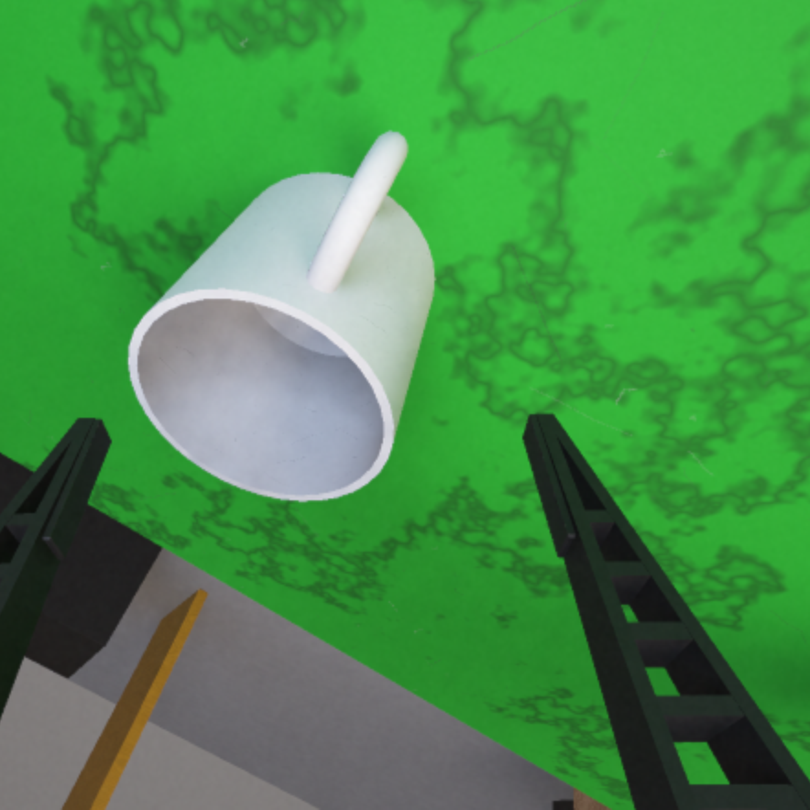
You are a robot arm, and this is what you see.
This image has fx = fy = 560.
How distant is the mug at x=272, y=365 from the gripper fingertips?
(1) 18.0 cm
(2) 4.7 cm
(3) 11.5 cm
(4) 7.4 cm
(3) 11.5 cm
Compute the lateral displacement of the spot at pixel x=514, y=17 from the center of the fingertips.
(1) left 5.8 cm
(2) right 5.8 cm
(2) right 5.8 cm
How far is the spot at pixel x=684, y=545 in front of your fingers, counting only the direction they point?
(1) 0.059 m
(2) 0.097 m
(1) 0.059 m
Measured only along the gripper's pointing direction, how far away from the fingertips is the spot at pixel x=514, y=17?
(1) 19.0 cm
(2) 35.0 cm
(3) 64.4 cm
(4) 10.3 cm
(4) 10.3 cm
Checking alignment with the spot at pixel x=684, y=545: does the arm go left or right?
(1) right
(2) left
(1) right
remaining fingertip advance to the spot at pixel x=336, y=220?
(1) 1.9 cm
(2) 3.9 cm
(2) 3.9 cm
